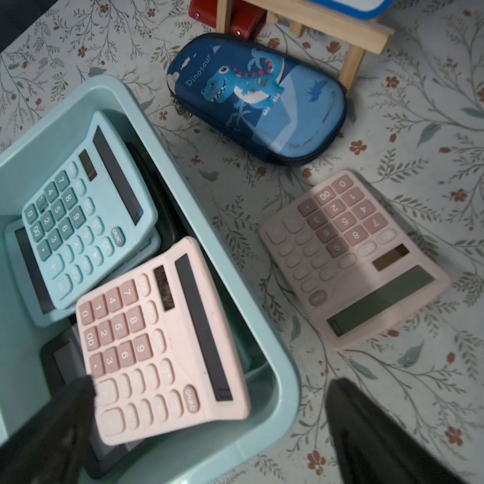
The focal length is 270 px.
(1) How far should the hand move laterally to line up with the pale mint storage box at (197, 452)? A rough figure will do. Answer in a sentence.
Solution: It's 1 cm to the left.
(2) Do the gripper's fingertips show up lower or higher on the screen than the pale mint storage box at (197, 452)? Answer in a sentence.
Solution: The gripper's fingertips are higher in the photo.
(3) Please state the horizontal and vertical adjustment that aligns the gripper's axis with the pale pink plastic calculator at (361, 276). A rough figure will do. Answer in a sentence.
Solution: Move the gripper 15 cm to the right and 7 cm down.
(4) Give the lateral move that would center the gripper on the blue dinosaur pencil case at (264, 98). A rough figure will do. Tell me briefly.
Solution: Looks like 5 cm to the right.
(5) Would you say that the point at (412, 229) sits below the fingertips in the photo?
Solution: No.
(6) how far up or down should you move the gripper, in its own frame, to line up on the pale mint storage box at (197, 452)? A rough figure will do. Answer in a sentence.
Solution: The TCP, moving up or down in the gripper frame to center on the pale mint storage box at (197, 452), needs to go 11 cm down.
